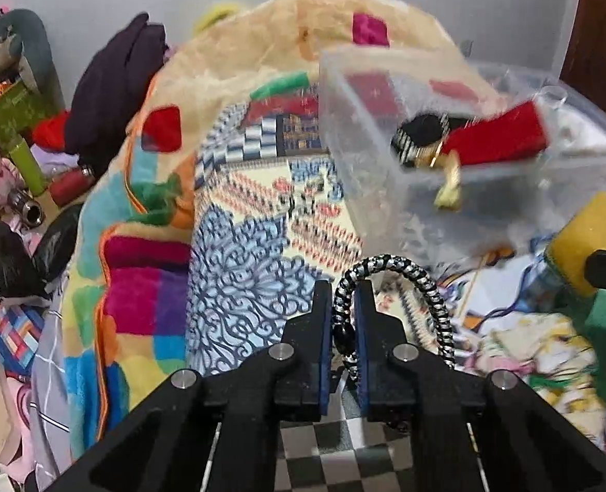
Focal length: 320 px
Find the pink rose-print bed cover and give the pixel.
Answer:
not found
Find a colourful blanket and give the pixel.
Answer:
(138, 280)
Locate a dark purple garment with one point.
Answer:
(118, 83)
